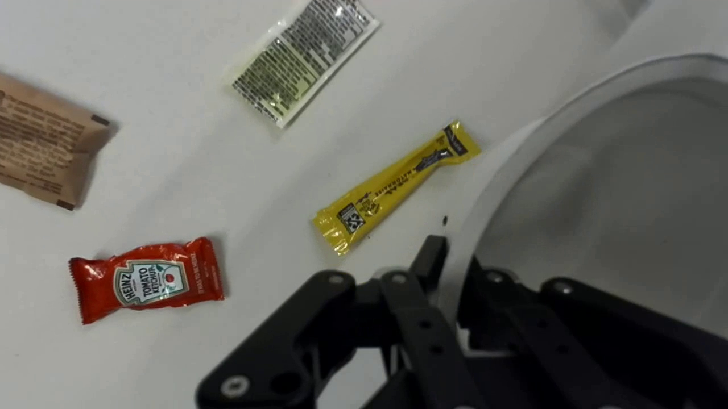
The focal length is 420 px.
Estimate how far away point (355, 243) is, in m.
0.258
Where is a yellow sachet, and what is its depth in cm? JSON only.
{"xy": [398, 184], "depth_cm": 25.3}
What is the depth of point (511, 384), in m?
0.087
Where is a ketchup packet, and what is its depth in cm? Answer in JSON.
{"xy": [149, 279], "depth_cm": 21.8}
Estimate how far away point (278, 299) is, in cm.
25.2
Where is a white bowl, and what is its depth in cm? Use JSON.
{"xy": [637, 188], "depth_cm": 18.5}
